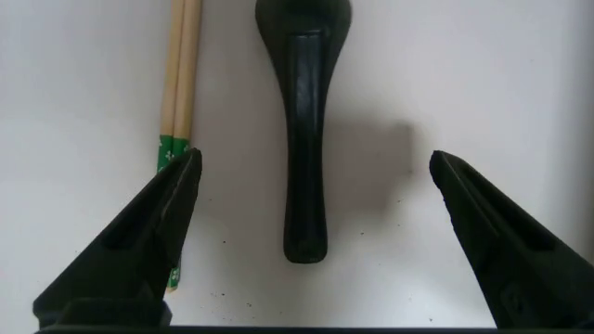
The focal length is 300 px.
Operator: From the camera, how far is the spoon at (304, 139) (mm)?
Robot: 151 millimeters.
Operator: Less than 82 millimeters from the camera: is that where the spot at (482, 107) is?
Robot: No.
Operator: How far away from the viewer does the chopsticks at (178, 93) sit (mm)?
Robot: 157 millimeters.
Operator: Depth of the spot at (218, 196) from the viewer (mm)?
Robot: 162 millimeters.
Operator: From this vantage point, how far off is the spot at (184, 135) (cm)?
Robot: 15.7 centimeters.
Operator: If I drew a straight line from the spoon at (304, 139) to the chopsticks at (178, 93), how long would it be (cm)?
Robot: 7.1 centimeters.
